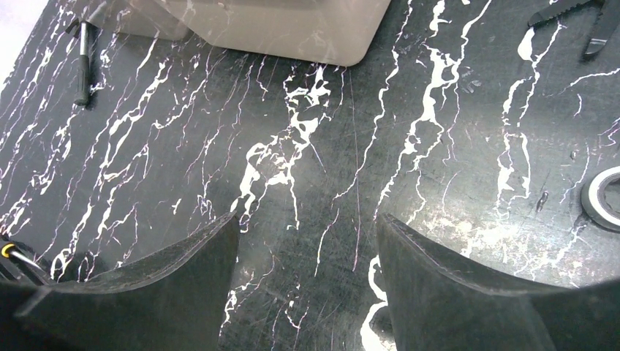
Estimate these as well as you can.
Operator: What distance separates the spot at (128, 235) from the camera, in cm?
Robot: Close to 32.5 cm.
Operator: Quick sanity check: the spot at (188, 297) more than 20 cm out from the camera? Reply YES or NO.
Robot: NO.
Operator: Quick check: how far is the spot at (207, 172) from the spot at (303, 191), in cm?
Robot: Around 10.6 cm.
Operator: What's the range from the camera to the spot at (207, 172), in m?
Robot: Estimated at 0.307 m.
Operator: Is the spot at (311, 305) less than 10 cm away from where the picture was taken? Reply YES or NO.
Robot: NO.
